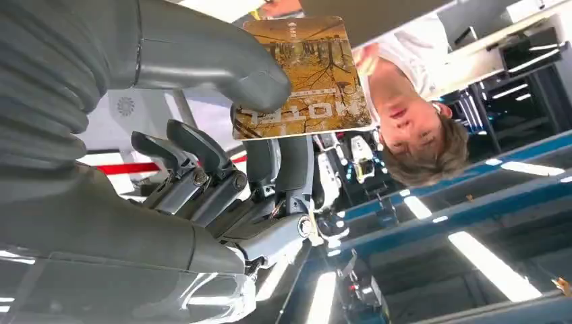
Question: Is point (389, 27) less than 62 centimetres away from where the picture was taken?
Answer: Yep.

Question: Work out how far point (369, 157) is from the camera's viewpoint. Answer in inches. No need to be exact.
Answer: About 171 inches.

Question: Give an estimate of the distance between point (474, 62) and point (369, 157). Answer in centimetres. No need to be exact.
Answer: About 194 centimetres.

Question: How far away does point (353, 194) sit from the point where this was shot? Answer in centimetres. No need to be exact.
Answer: About 510 centimetres.

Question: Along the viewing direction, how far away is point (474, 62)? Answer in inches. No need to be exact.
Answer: About 105 inches.

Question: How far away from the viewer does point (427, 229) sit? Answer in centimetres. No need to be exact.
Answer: About 359 centimetres.

